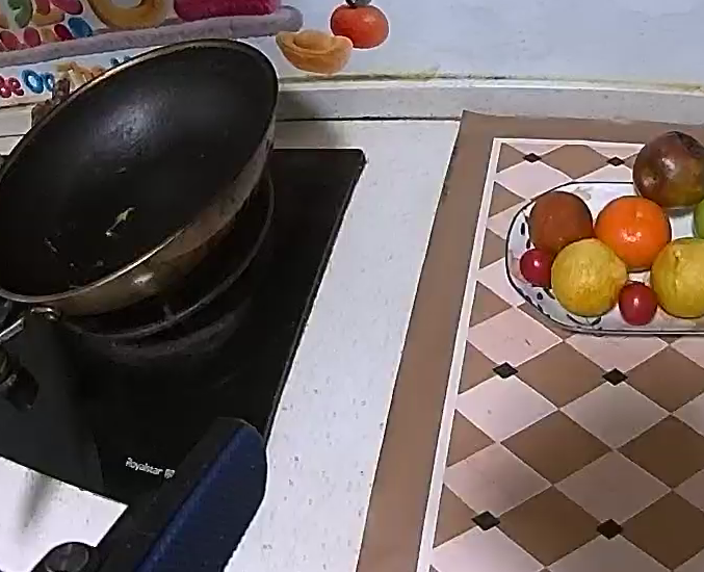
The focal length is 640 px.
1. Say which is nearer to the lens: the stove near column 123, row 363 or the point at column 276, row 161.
the stove near column 123, row 363
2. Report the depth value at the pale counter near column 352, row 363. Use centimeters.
51 centimeters
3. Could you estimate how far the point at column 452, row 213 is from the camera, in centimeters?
58 centimeters
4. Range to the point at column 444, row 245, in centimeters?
56 centimeters
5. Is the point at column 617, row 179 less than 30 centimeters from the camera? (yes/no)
no
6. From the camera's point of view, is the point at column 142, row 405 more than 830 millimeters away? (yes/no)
no
